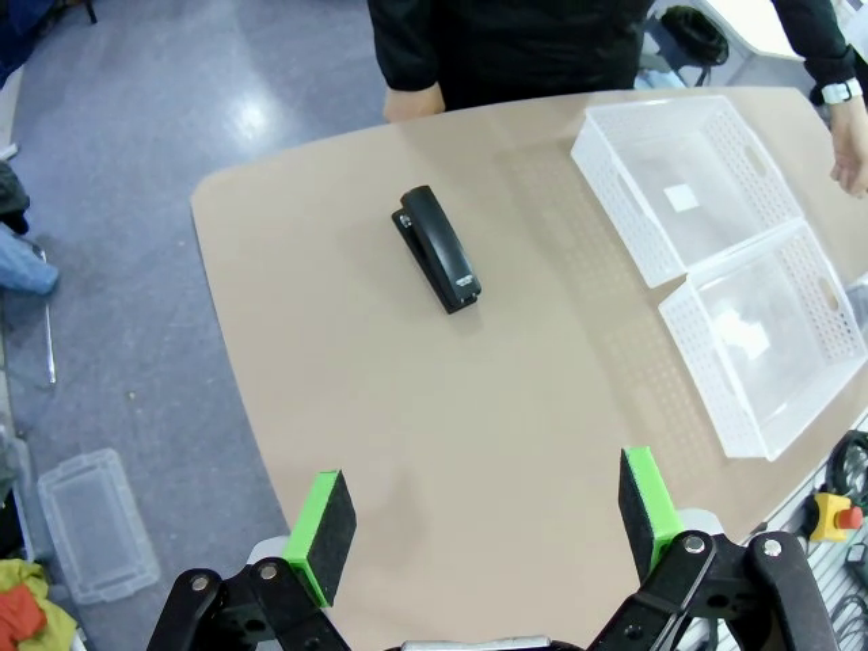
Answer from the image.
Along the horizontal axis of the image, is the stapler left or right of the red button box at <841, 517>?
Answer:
left
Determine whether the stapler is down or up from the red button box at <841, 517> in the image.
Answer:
up
